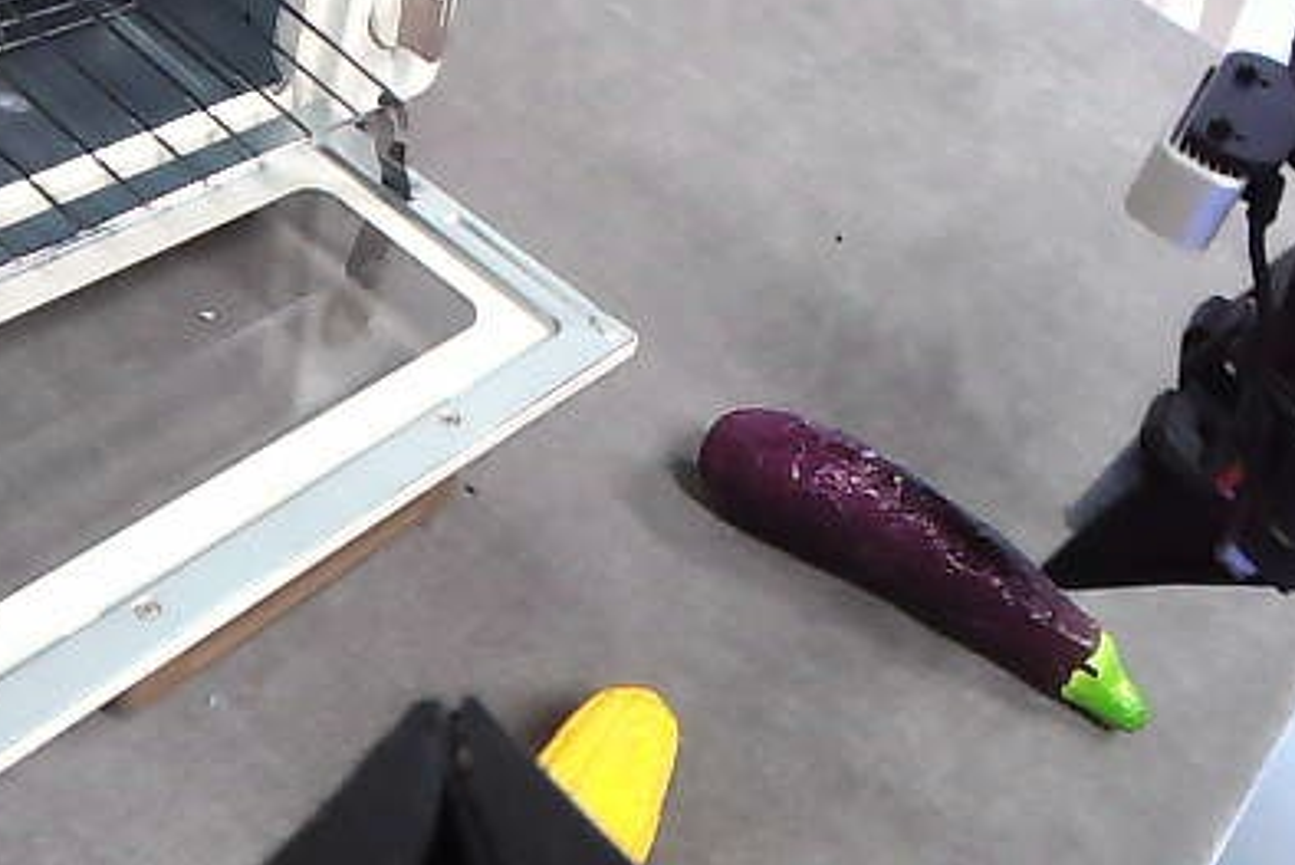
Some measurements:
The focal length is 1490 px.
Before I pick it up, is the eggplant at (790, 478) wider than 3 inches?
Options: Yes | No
No
